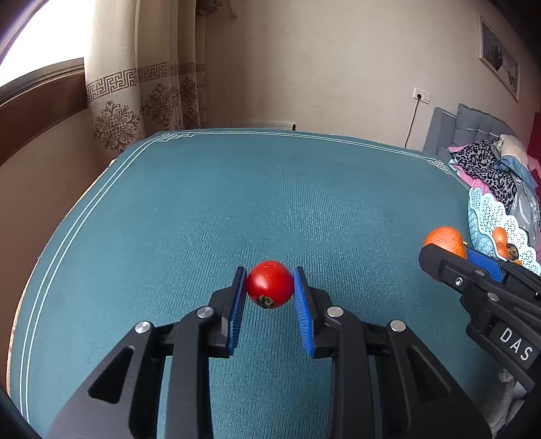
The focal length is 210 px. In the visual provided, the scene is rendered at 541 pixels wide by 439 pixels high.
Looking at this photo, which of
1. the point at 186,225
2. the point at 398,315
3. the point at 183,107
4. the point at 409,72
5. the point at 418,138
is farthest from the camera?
the point at 418,138

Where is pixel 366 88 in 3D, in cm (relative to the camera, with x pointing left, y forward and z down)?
(-66.0, 108.3, -89.9)

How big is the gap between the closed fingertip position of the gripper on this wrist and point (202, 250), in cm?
7.9

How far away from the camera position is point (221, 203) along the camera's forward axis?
0.229m

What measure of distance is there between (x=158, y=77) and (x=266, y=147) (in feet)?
1.574

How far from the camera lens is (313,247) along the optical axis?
0.194 meters

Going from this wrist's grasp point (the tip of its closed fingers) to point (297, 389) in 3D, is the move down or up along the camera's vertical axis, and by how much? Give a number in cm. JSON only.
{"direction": "down", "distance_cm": 7.7}

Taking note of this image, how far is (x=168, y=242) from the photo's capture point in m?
0.184

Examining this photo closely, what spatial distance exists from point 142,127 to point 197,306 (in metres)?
0.536

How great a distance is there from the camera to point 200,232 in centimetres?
19.7

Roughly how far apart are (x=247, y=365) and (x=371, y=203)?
23.6 cm

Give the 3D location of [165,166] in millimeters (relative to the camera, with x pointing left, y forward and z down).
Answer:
(156, 281, -84)

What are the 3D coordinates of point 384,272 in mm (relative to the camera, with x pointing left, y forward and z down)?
(-113, 176, 49)

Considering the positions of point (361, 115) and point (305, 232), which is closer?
point (305, 232)

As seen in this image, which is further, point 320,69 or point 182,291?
point 320,69

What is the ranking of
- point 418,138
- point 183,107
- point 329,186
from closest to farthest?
point 329,186, point 183,107, point 418,138

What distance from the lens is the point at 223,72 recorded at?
1035mm

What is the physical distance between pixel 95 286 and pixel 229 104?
4.410 feet

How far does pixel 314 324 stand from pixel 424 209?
292 millimetres

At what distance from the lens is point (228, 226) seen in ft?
0.672

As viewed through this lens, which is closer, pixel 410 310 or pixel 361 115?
pixel 410 310

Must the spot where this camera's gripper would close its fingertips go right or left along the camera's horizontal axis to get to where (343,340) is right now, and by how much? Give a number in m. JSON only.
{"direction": "right", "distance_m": 0.027}

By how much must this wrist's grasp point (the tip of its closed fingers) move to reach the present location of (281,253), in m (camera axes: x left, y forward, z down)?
(-0.012, 0.057, -0.007)

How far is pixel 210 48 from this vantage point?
0.910 metres

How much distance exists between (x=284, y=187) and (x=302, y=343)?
0.185 m

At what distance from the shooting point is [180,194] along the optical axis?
236 millimetres

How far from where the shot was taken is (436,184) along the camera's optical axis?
318 mm
